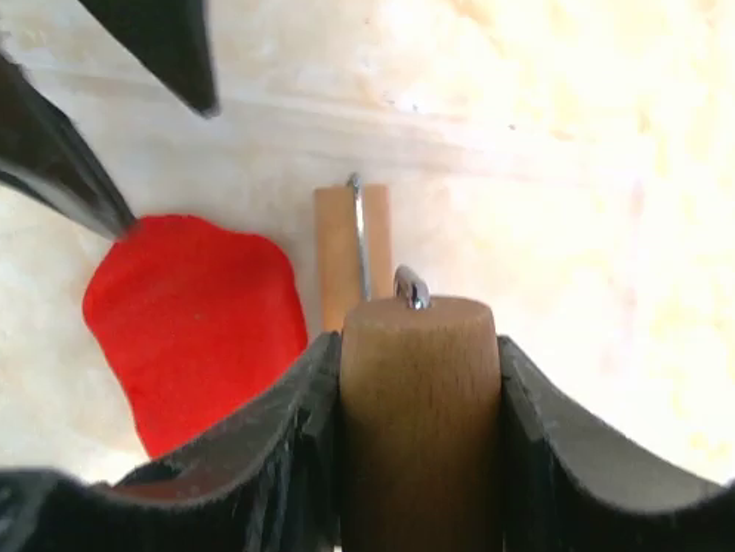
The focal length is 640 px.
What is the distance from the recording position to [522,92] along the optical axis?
315 millimetres

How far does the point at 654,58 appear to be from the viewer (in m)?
0.34

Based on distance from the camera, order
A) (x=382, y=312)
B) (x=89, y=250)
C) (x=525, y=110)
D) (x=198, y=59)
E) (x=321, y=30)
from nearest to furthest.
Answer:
(x=382, y=312) < (x=198, y=59) < (x=89, y=250) < (x=321, y=30) < (x=525, y=110)

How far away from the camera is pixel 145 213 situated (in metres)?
0.26

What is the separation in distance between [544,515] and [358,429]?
4.0 centimetres

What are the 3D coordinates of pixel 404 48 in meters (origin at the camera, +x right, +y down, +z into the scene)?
(0.017, -0.104, 0.289)

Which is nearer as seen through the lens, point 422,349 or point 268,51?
point 422,349

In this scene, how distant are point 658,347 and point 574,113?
0.497 feet

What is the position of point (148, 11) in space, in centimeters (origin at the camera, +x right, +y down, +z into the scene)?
(-5.2, -6.4, 15.8)

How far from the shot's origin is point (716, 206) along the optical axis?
376 millimetres

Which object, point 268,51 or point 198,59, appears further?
point 268,51

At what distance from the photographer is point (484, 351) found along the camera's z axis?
0.11 metres

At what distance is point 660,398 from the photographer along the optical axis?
37.5 centimetres

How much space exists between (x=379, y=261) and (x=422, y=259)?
0.03m

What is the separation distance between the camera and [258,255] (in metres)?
0.27

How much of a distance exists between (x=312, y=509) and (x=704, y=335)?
362 millimetres

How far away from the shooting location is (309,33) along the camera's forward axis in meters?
0.27

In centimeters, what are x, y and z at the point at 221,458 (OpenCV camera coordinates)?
(-1.7, 2.2, 8.0)

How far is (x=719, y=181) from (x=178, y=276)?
32.0 cm

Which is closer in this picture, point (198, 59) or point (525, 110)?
point (198, 59)

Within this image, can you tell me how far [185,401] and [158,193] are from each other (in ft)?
0.28

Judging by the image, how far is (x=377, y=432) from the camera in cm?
10.6

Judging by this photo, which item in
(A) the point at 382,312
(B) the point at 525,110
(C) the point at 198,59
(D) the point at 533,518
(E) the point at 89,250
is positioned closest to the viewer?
(D) the point at 533,518
